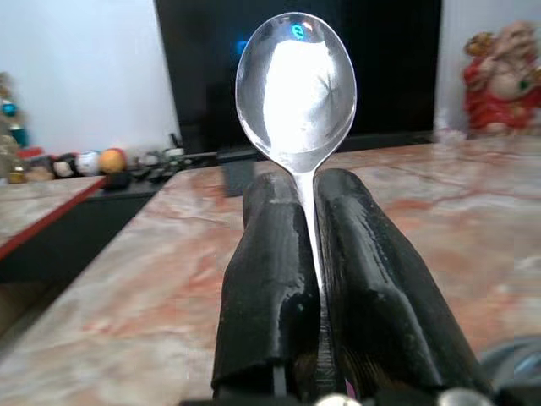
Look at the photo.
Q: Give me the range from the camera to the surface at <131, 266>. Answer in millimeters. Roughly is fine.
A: 447 mm
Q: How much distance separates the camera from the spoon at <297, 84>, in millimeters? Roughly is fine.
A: 114 mm
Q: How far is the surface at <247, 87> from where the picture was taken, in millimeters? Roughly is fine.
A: 112 mm
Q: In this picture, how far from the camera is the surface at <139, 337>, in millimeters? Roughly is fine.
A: 320 mm
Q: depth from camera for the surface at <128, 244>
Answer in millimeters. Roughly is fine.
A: 507 mm
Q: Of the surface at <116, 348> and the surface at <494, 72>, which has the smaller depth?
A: the surface at <116, 348>
